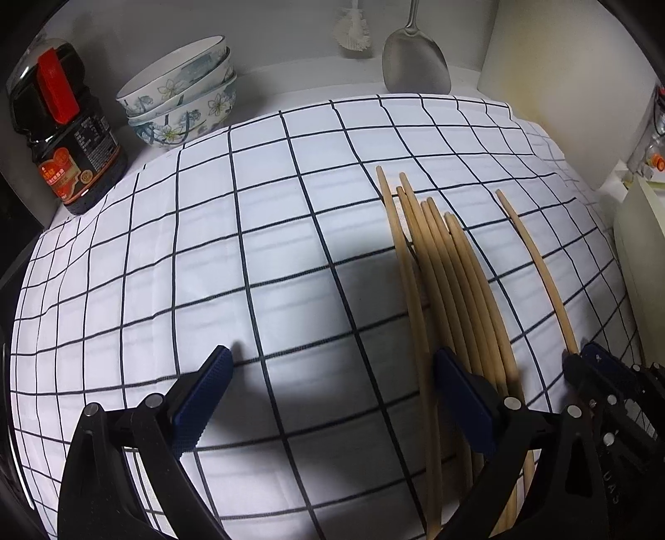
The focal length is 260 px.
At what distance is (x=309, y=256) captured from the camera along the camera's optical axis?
142 mm

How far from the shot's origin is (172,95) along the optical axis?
134 millimetres

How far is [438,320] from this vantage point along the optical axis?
0.121m

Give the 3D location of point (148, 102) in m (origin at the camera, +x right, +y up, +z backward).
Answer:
(-0.149, 0.141, -0.128)

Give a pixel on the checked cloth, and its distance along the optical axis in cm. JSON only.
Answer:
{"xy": [207, 249], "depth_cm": 14.5}

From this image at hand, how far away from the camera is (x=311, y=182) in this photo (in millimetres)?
170

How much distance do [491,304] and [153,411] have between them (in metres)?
0.164

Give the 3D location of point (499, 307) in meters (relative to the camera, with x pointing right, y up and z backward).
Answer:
(0.098, -0.018, -0.126)

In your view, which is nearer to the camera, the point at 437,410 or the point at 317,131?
the point at 437,410

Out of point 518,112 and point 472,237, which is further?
point 518,112

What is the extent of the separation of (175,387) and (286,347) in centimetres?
5.8

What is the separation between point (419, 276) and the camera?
5.35 inches

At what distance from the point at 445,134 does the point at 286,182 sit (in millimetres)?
160

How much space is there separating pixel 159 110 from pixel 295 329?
0.205 meters

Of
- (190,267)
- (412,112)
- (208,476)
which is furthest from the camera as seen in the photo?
(412,112)

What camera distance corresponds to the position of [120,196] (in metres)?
0.163

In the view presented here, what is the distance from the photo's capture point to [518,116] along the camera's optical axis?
266 mm

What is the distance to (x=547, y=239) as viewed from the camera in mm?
149
